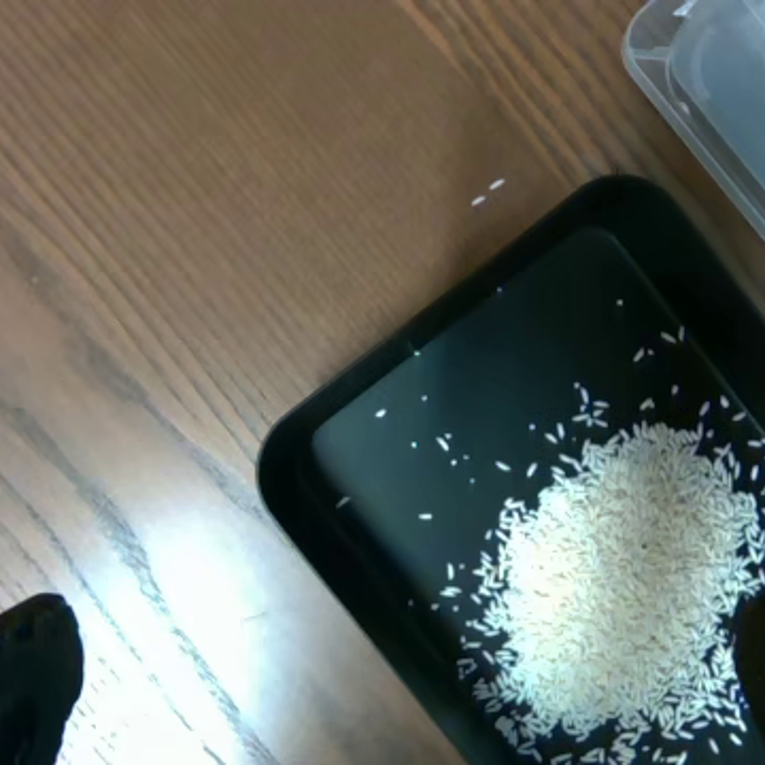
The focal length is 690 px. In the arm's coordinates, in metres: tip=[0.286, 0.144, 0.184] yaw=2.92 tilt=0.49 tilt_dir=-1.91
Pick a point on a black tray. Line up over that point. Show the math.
Black tray: pixel (613, 277)
Spot straight below the gripper: (371, 481)
Offset right in the picture ≈ 0.101 m
Offset up in the picture ≈ 0.086 m
Picture right, in the arm's axes = (cos(yaw), sin(yaw)) = (cos(2.92), sin(2.92)) = (-0.976, 0.220)
Picture up, in the arm's axes = (-sin(yaw), cos(yaw)) = (-0.220, -0.976)
Move = offset right × picture right + offset up × picture up = 0.101 × (-0.976, 0.220) + 0.086 × (-0.220, -0.976) = (-0.117, -0.062) m
Target = tip + move = (0.286, 0.144) + (-0.117, -0.062) = (0.169, 0.082) m
Length of the move = √((-0.117)² + (-0.062)²) = 0.132 m
Lined up before the move (within 0.02 m)? 0.132 ≥ 0.02, so no
